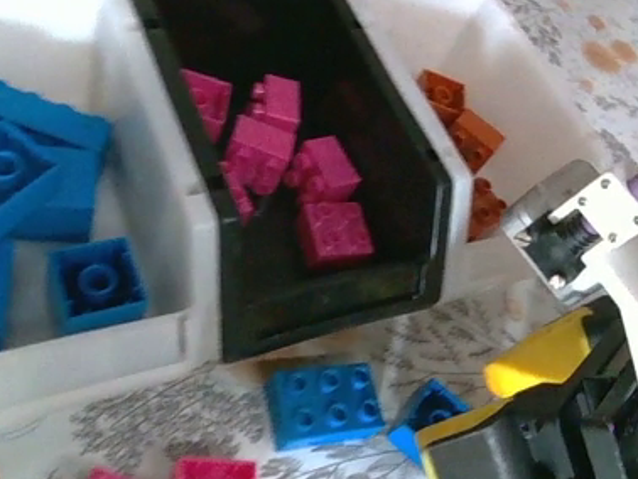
Q: Quick check: how far is the containers at pixel (26, 370) from the point at (505, 356), in millimetres?
A: approx. 210 mm
Q: Checking: how far is the point at (495, 218) from the point at (156, 169), in millimetres?
A: approx. 210 mm
Q: Need depth of the containers at pixel (26, 370) from the camera. (Unit: millimetres)
A: approx. 233 mm
Q: Along the viewing direction, how far away is the point at (510, 388), in millimetres?
A: approx. 314 mm
Q: Depth estimate for the point at (505, 356), please. (Unit: millimetres)
A: approx. 314 mm
Q: Which one is farther, camera-wise: the point at (603, 403) or the point at (156, 169)?
A: the point at (156, 169)
